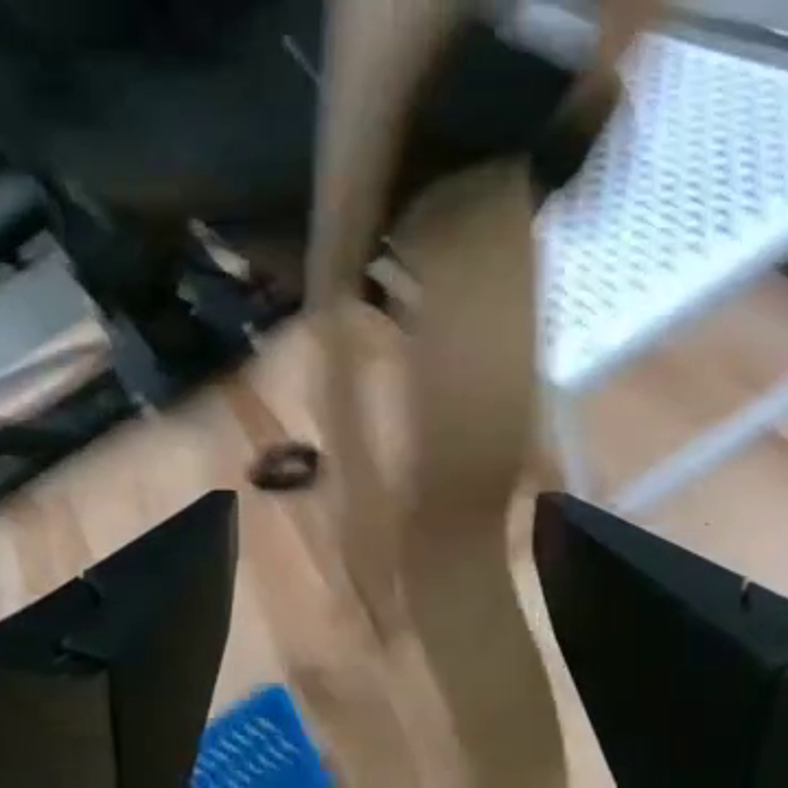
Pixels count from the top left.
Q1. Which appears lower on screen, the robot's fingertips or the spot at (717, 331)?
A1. In the 2D image, the robot's fingertips appear lower than the spot at (717, 331).

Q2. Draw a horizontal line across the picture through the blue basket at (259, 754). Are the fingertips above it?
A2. Yes.

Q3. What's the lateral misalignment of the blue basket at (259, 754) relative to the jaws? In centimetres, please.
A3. The left-right offset of the blue basket at (259, 754) with respect to the end effector is 4.3 centimetres left.

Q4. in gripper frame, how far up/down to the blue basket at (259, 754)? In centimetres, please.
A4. The up/down offset of the blue basket at (259, 754) from the tool axis, in the tool frame, is 24.2 centimetres down.

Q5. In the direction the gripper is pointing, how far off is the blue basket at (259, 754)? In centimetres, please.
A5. Depth-wise, along the approach, the blue basket at (259, 754) lies in front of the fingers by 18.0 centimetres.

